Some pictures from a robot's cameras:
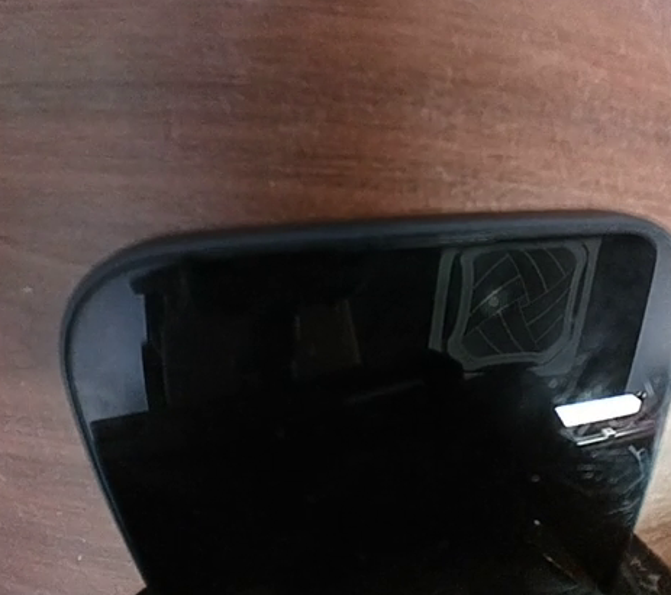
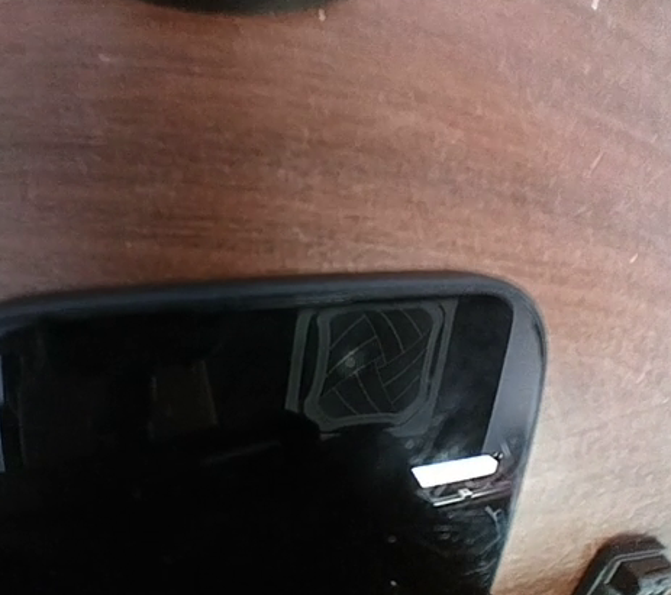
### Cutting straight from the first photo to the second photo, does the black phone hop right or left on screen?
left

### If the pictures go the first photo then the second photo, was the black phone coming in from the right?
yes

